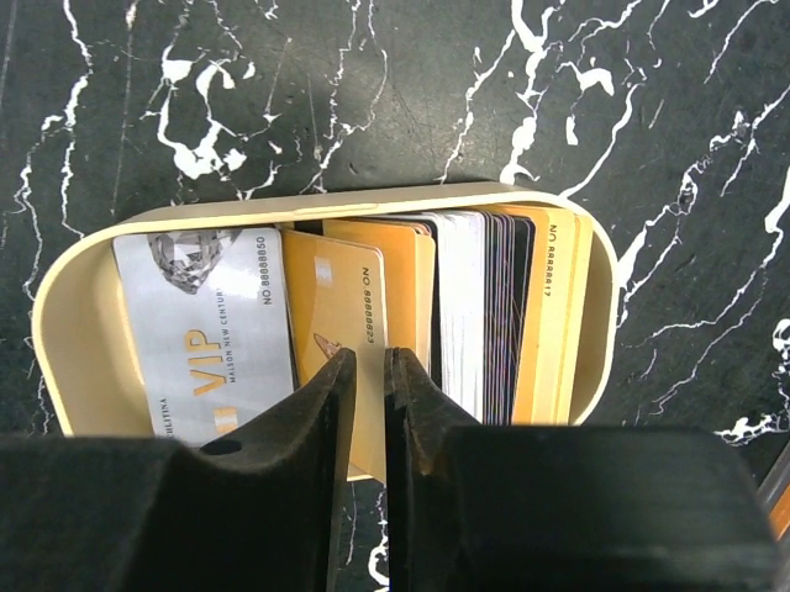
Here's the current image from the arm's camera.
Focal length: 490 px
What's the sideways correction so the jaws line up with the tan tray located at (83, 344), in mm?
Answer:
left by 100
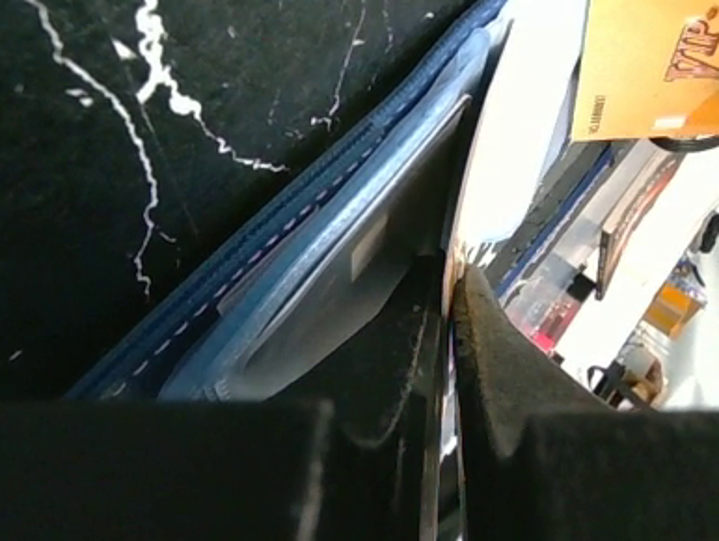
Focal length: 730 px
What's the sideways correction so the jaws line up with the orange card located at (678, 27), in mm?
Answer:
right by 51
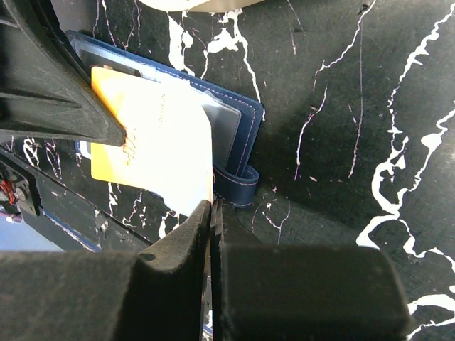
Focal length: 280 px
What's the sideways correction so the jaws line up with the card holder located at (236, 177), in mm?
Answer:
right by 14
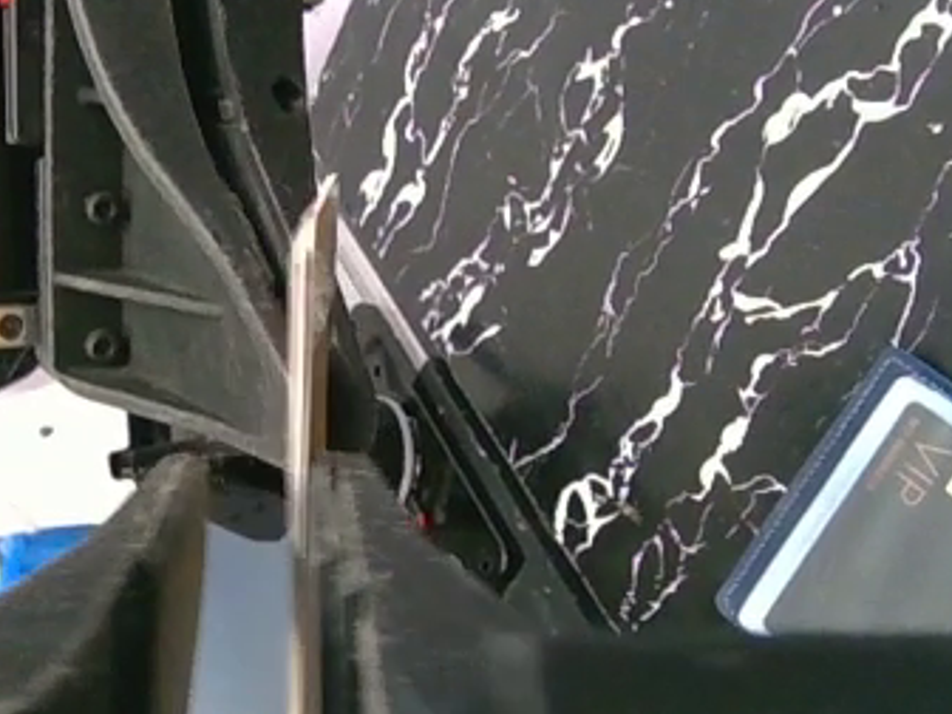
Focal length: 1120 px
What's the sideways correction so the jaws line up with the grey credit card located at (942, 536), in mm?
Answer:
right by 179
